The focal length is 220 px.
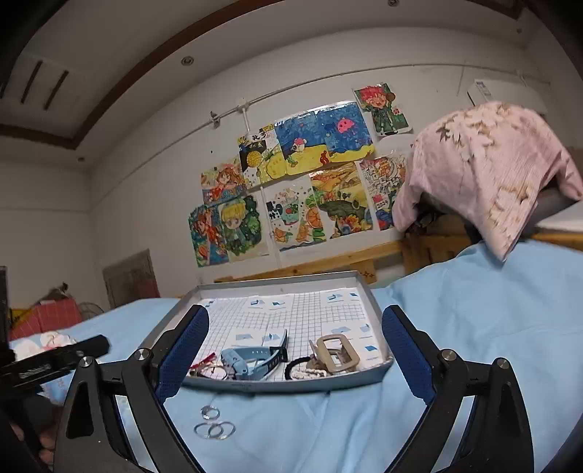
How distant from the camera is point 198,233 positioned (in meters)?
1.323

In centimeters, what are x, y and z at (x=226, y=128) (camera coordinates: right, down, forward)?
(-42.6, -74.4, 124.8)

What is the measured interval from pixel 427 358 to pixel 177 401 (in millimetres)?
268

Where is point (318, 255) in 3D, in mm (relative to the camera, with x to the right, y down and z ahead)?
(126, 49, 1151)

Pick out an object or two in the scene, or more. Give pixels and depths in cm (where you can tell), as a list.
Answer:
- shallow grey metal tray [368, 304]: 32.8 cm
- dark screen [235, 364]: 21.5 cm
- pink floral cloth [488, 171]
- black hair elastic [297, 366]: 24.5 cm

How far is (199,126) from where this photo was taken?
1299 mm

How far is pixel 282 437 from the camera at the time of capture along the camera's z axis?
0.138 m

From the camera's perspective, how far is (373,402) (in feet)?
0.530

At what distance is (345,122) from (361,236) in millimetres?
633

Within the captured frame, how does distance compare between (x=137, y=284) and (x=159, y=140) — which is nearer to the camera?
(x=159, y=140)

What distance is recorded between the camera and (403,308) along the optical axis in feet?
0.931

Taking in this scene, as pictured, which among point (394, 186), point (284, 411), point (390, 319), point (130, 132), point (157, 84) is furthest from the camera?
point (130, 132)

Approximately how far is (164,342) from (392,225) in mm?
1130

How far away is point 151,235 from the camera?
56.61 inches

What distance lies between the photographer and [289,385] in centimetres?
19.8

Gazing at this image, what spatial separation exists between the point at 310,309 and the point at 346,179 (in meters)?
0.884

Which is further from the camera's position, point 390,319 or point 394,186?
point 394,186

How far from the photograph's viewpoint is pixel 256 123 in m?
1.197
